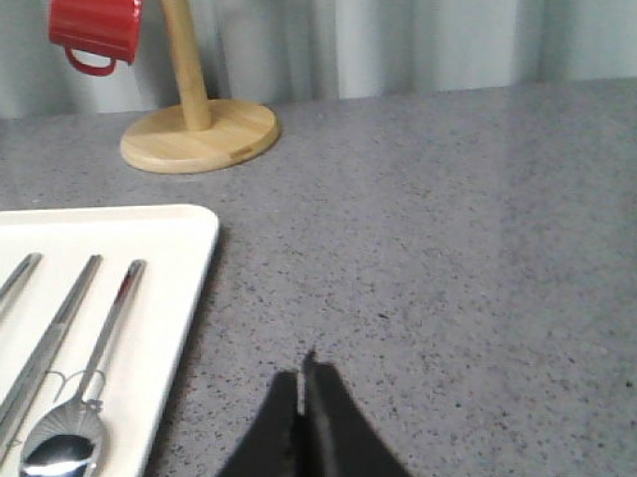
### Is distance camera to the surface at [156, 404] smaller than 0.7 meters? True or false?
True

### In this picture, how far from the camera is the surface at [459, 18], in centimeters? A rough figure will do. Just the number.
62

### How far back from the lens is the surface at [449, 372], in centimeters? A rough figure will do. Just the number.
32

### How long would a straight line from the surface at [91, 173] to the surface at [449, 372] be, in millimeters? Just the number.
373

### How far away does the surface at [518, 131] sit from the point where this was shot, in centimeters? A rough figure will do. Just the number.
56

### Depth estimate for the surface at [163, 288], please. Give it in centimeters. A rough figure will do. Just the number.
40

